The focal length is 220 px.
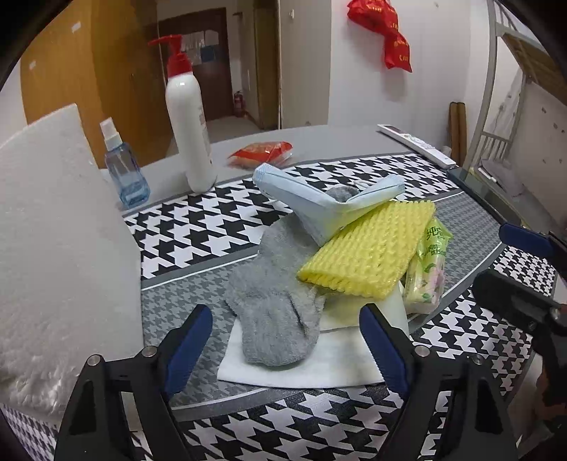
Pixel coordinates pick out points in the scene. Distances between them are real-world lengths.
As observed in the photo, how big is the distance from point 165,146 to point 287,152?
103.99 inches

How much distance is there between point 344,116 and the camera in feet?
3.783

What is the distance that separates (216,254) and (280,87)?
1.991 meters

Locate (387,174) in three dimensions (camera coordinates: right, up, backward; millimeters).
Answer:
(146, 103, -277)

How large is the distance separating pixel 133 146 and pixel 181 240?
60.75 inches

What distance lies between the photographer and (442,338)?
0.125m

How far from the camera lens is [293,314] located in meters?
0.130

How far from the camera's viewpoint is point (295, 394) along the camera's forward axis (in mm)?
111

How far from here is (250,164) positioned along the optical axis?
10.90 inches

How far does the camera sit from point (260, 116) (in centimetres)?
237.3

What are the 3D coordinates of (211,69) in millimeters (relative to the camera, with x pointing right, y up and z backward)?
(-1144, 2751, -2417)

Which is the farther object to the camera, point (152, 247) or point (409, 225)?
point (152, 247)

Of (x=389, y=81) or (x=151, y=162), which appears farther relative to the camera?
(x=151, y=162)

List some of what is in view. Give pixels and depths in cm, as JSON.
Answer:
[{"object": "grey sock", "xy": [273, 312], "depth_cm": 13.1}, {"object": "white sheet", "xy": [337, 365], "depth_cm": 12.0}]

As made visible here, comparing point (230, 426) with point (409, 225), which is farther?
point (409, 225)

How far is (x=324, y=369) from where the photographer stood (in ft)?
0.389

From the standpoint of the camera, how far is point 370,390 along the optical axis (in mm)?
109

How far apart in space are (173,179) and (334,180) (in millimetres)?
231
